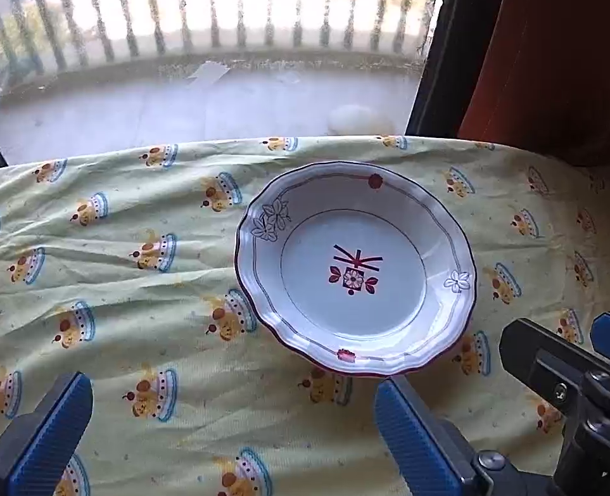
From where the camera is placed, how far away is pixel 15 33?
1.38m

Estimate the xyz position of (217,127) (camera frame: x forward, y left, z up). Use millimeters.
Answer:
(1507, 341, 496)

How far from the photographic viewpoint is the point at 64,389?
0.283ft

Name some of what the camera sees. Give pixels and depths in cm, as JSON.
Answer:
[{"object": "worktop", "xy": [162, 218], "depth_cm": 30.7}, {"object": "deep plate", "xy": [356, 267], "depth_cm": 29.5}]

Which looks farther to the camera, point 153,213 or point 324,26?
point 324,26

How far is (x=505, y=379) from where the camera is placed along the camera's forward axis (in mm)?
262

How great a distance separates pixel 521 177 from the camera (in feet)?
1.29

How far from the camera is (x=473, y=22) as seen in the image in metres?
0.42

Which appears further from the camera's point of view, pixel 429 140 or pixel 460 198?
pixel 429 140

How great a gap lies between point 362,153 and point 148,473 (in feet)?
1.07

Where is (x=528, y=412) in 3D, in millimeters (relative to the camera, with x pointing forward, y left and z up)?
(243, -177, -118)

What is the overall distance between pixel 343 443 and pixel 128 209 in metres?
0.25

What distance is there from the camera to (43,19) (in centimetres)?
138.6

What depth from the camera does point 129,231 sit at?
0.972 feet

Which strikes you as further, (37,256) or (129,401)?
(37,256)

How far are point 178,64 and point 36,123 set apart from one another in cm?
77.7

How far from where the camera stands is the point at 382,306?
0.28 m

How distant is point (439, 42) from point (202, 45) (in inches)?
64.42
